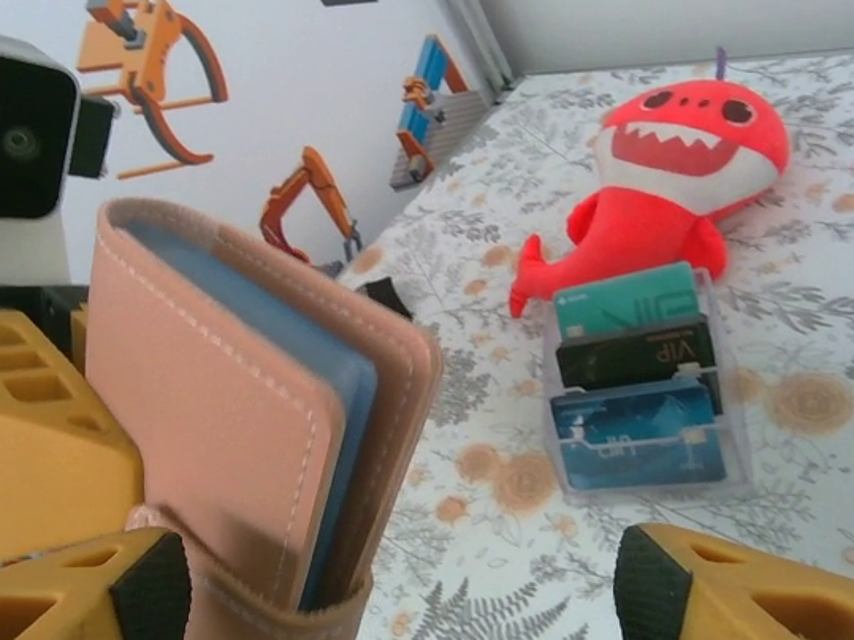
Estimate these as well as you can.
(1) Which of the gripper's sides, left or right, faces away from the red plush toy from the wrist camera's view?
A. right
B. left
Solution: B. left
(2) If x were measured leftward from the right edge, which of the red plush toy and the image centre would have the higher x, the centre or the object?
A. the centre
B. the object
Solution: A. the centre
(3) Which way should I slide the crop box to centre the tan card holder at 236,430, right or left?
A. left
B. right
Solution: A. left
